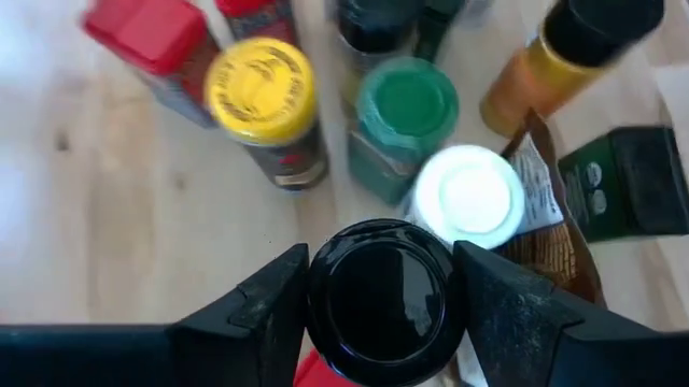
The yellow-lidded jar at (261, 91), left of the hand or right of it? Left
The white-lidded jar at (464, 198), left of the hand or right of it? Right
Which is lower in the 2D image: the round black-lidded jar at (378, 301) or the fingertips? The round black-lidded jar at (378, 301)
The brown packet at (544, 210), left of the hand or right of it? Right
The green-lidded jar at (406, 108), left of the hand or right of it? Right
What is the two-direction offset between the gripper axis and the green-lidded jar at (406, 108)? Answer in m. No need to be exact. Right 0.02 metres, then up 0.04 metres
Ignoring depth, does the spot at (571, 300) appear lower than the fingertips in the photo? Yes
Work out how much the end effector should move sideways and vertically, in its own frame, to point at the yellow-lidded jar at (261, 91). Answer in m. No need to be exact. Left 0.05 metres, then up 0.05 metres
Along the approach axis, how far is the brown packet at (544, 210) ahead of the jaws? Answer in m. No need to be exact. About 0.05 metres
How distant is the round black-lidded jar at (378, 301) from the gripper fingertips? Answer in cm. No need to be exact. About 2 centimetres
